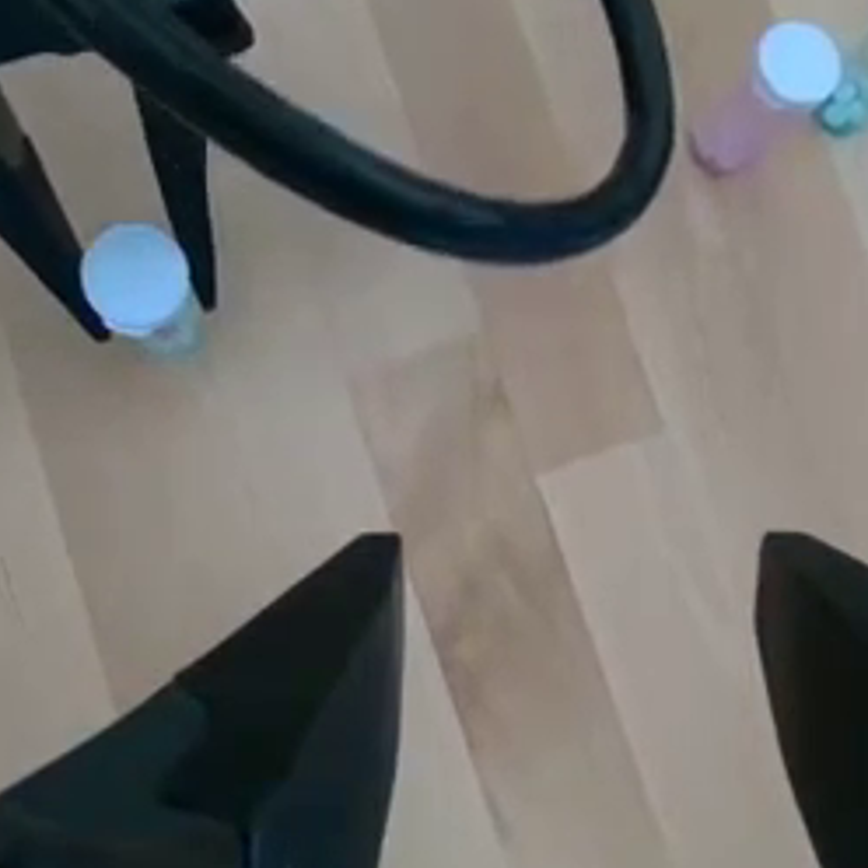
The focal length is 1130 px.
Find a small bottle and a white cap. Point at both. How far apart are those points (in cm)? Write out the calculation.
Small bottle: at (796, 54), depth ≈ 33.4 cm
White cap: at (134, 278), depth ≈ 28.1 cm
Gap in the image plane ≈ 19.5 cm
Depth gap = 33.4 - 28.1 = 5.3 cm
Total distance = √(gap in the image plane² + depth gap²) = √(19.5² + 5.3²) = 20.2 cm
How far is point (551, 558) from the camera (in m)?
0.35
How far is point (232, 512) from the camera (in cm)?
33.9
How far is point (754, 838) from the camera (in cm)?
35.0
